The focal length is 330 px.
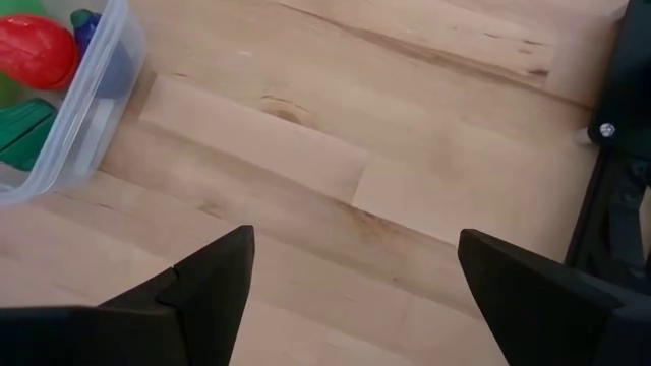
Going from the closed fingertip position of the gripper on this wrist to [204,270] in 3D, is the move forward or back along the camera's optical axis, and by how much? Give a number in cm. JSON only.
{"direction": "back", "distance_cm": 3.7}

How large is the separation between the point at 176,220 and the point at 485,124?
25.8cm

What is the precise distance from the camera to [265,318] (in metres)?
0.253

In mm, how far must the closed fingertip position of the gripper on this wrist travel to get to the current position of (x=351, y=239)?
149

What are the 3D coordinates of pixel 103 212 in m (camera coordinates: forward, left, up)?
(0.267, 0.180, -0.023)

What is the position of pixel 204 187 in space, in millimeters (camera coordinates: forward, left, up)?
(265, 96, -2)

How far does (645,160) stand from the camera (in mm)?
232

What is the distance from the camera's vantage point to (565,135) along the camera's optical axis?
0.840ft

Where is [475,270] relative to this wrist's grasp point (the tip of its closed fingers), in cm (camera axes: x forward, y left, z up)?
(-1.0, -3.5, -0.8)

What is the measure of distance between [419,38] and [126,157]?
0.261 meters

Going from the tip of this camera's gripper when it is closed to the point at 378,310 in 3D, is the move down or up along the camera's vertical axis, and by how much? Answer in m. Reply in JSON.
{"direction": "down", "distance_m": 0.077}

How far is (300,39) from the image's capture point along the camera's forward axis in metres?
0.273

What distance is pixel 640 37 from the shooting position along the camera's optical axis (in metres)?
0.238

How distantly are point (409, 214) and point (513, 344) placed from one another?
17.4cm

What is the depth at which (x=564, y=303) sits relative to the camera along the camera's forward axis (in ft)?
0.224

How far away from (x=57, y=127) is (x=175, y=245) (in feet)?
0.371

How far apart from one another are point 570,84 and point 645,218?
0.114m

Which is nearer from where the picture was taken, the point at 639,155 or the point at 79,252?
the point at 639,155

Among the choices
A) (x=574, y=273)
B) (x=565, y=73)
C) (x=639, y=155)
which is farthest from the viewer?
(x=565, y=73)

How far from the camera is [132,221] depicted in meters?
0.265

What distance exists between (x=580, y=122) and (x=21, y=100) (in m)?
0.454

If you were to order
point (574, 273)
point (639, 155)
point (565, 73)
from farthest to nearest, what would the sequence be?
1. point (565, 73)
2. point (639, 155)
3. point (574, 273)

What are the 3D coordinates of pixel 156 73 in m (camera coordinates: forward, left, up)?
(0.276, 0.142, 0.094)

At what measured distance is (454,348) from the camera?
24.6 centimetres

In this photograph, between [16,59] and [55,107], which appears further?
[55,107]

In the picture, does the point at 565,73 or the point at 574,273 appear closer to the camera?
the point at 574,273

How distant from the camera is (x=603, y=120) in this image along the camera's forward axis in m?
0.235
